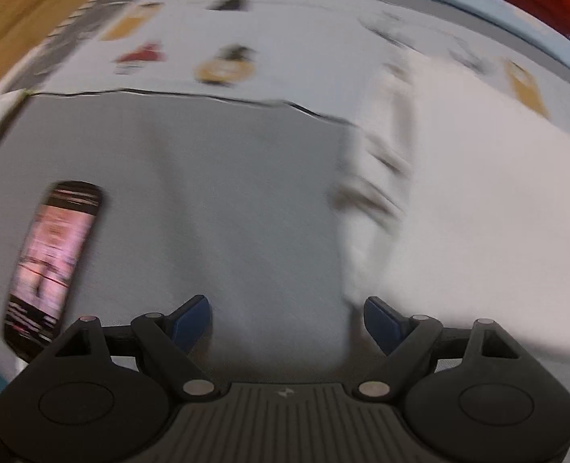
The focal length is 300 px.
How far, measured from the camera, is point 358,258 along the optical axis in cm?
19.1

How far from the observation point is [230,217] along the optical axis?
0.693ft

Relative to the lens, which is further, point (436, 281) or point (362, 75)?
point (362, 75)

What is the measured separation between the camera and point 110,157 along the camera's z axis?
0.238 m

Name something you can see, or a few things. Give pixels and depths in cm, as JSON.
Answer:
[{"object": "phone", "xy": [51, 265], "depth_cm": 19.2}, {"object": "grey bedcover", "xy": [236, 201], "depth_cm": 21.6}, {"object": "folded white garment", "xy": [497, 221], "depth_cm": 19.2}]

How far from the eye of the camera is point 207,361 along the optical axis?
0.569ft

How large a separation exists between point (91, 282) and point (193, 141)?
144 millimetres

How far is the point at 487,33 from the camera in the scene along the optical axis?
34.5cm

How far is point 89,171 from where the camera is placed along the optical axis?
0.234 metres

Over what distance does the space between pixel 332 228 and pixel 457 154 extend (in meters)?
0.127

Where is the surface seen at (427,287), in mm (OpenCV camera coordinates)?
(92, 36, 177)

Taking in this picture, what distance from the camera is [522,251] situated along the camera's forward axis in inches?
7.11

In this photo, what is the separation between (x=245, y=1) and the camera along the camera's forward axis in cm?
35.6

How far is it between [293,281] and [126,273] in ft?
0.401

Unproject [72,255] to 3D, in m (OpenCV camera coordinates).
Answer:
(-0.170, 0.019, 0.196)

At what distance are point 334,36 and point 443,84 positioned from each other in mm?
150

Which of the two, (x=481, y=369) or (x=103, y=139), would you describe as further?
(x=103, y=139)

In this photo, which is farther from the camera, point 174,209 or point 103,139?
point 103,139
